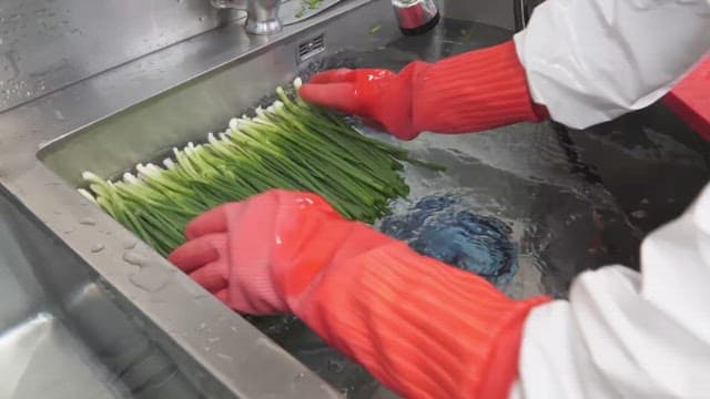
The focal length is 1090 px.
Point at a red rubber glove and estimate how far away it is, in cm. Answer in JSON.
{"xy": [434, 94], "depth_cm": 139.2}
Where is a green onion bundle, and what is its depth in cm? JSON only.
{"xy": [256, 170], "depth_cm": 140.7}
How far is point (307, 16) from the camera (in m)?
1.61
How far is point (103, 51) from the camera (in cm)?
144.4
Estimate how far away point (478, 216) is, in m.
1.43
